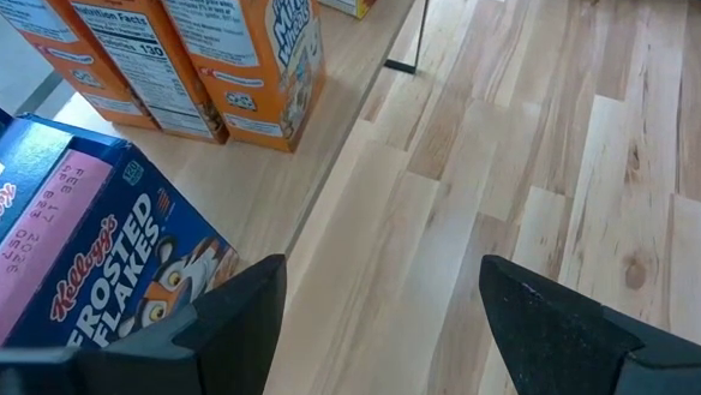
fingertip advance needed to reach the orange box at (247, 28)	8.0 centimetres
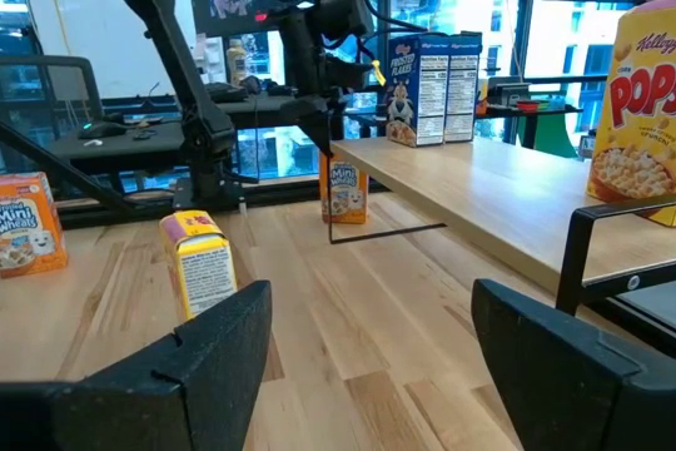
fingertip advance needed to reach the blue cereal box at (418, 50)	38.5 centimetres
